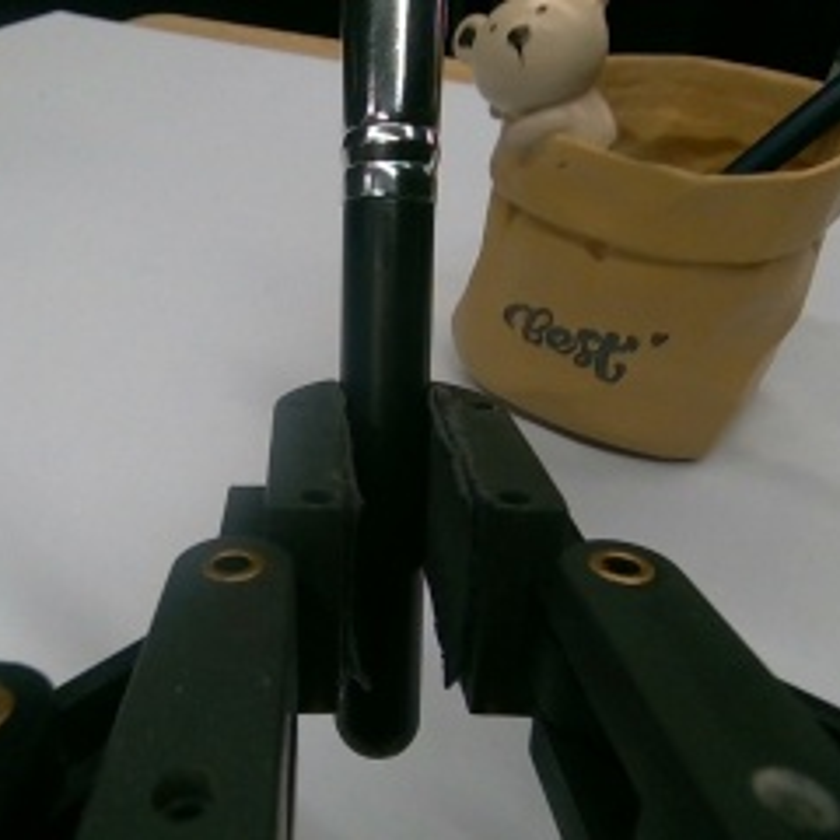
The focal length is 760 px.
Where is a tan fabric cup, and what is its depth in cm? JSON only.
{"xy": [631, 306], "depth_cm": 16.7}
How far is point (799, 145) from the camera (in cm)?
16.8
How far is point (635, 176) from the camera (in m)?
0.152
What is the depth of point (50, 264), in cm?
29.5
